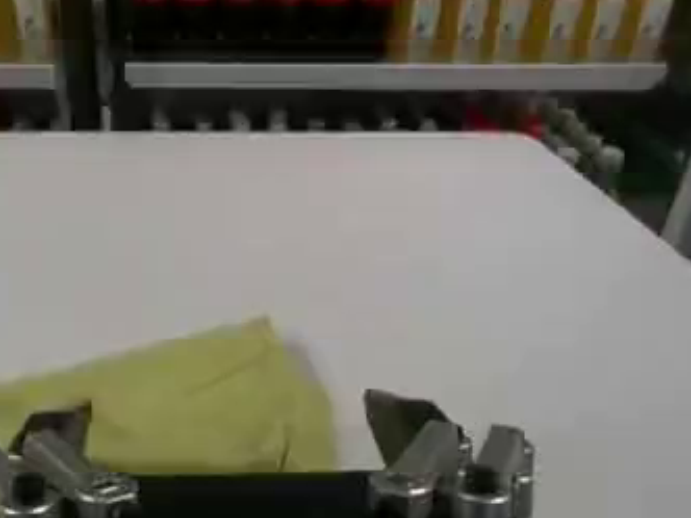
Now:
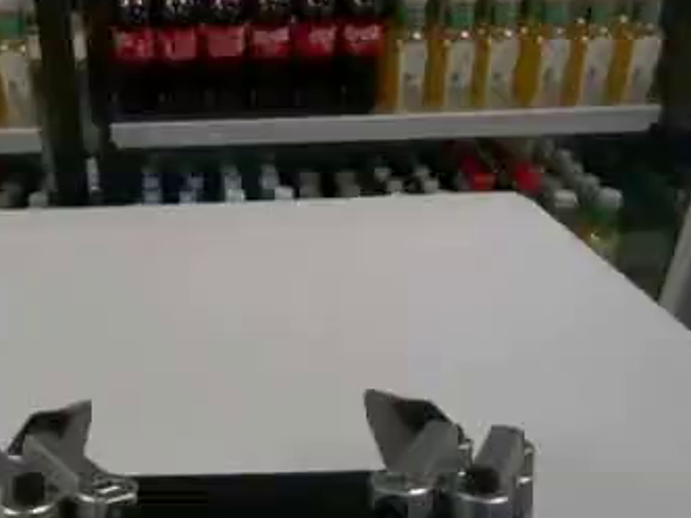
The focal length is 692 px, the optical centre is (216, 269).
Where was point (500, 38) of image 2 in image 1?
out of view
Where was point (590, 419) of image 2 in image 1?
[580, 328]
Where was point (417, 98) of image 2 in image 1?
[427, 49]
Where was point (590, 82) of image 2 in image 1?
[599, 38]
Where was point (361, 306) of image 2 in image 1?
[371, 228]
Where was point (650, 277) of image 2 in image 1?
hidden
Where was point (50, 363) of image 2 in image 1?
[79, 265]
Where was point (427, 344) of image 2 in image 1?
[432, 262]
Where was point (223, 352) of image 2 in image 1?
[241, 262]
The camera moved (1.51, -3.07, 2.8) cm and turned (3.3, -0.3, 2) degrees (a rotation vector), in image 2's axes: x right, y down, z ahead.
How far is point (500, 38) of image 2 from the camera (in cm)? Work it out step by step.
In image 1: out of view, so can't triangulate
Estimated depth ~ 105.6 cm
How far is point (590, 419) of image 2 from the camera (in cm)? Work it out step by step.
In image 1: (580, 328)
Lens distortion: small
Corrected for the turn = (580, 328) rotated by (-3.3, 0.3, -2) degrees = (589, 356)
Disparity in y = 356 - 419 = -63 px
Pixels from centre = 356 - 269 = 87 px
Depth = (focal length * move down - pixels from centre * move ahead) / disparity = (692 * (-3.07) - 87 * 2.8) / (-63) = (-2124.44 - 243.6) / (-63) = -2368.04 / (-63) = 37.6 cm
